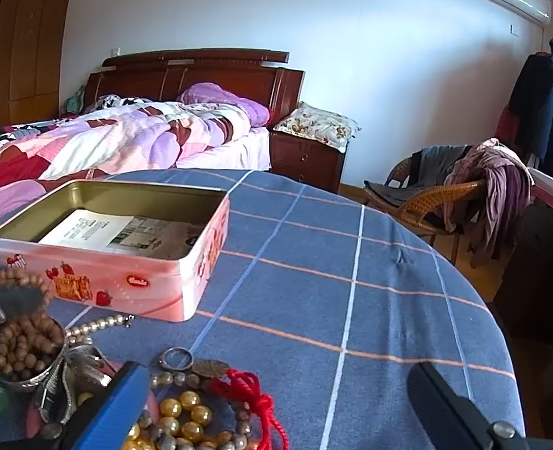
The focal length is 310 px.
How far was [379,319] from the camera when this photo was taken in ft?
0.732

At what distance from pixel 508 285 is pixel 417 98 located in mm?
1514

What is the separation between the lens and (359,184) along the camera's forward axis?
2.445 metres

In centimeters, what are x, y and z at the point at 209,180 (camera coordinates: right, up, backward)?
(-9.6, 6.7, -44.2)

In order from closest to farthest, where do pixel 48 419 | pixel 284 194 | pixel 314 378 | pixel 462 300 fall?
pixel 48 419
pixel 314 378
pixel 462 300
pixel 284 194

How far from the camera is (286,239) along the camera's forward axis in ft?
1.067

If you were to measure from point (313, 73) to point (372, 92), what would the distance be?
46.2 cm

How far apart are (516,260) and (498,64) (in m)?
1.667

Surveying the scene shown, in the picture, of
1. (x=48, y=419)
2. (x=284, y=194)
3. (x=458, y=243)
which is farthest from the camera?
(x=458, y=243)

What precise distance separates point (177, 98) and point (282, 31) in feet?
3.198

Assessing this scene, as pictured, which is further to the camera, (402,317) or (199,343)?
(402,317)

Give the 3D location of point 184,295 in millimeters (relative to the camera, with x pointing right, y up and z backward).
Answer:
(-60, -45, -192)

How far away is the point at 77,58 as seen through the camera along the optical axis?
8.225 ft

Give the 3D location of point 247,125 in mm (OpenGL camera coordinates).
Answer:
(-167, 599, -1791)

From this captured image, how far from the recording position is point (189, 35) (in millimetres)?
2257

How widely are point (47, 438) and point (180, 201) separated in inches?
11.25

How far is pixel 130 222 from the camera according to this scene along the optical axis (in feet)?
1.044

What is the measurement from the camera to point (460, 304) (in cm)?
24.2

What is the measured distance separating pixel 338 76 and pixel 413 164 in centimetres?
116.8

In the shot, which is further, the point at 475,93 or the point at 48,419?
the point at 475,93

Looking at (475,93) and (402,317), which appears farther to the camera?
(475,93)

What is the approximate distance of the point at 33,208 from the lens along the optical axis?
0.241m

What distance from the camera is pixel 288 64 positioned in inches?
86.67
